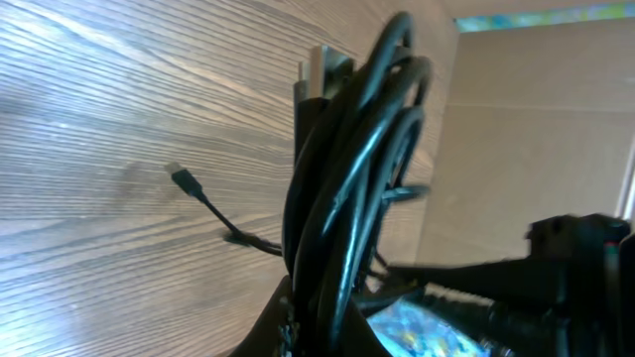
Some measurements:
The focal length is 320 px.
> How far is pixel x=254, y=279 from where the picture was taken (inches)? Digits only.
18.3
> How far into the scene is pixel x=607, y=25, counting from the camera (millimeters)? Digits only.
756
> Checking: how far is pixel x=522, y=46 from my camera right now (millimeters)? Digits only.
857
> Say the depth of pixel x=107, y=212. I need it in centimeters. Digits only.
30.0
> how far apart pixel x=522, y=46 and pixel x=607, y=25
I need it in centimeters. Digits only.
17.0
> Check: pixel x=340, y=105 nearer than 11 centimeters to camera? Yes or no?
Yes.
